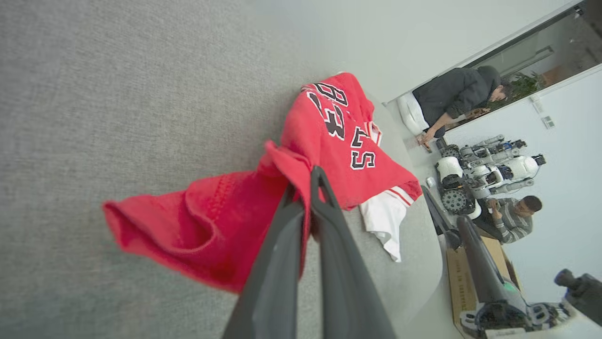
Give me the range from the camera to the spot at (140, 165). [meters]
roughly 0.137m
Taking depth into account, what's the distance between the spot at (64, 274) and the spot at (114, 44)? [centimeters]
roughly 14.3cm
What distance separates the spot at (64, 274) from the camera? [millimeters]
roughly 100mm
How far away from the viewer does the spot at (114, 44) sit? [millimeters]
roughly 152mm
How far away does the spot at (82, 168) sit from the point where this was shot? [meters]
roughly 0.117m
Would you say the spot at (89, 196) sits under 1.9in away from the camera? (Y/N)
N
